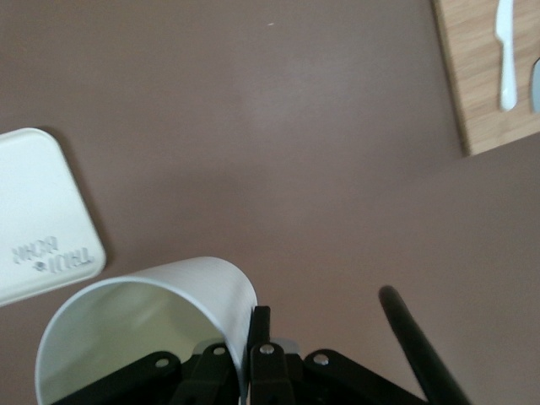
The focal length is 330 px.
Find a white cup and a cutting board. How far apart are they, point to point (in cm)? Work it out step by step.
White cup: pixel (171, 307), depth ≈ 20.0 cm
Cutting board: pixel (471, 46), depth ≈ 45.6 cm
Gap in the image plane ≈ 44.6 cm
Depth gap = 45.6 - 20.0 = 25.6 cm
Total distance = sqrt(gap in the image plane^2 + depth gap^2) = sqrt(44.6^2 + 25.6^2) = 51.4 cm
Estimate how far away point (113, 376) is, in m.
0.10
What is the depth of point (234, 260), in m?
0.50
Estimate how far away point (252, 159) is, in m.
0.47
